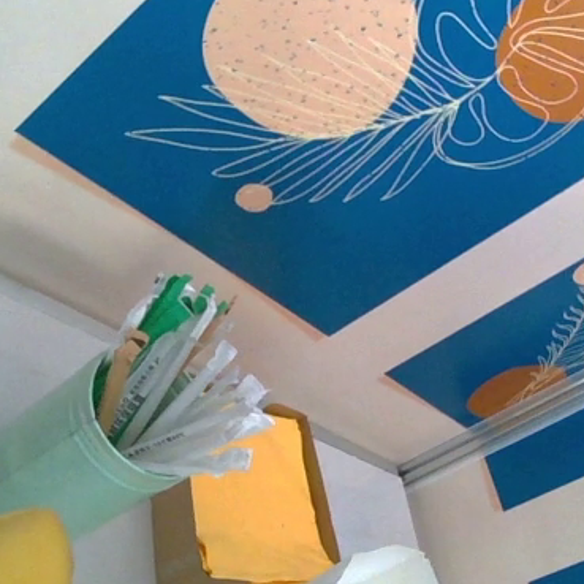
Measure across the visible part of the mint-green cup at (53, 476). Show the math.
Physical size ≈ 9.3 cm
Endpoints: (16, 420), (89, 531)
Apparent size = √((89 − 16)² + (531 − 420)²) = 133 px
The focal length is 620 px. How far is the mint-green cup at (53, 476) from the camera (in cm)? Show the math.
Distance from the camera = focal length × physical size / apparent size = 620 × 9.3 / 133 = 43.4 cm
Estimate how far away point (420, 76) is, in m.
0.541
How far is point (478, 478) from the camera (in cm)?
104.2
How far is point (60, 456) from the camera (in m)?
0.396
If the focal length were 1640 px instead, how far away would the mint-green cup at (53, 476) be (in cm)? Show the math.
Distance from the camera = focal length × physical size / apparent size = 1640 × 9.3 / 133 = 114.7 cm
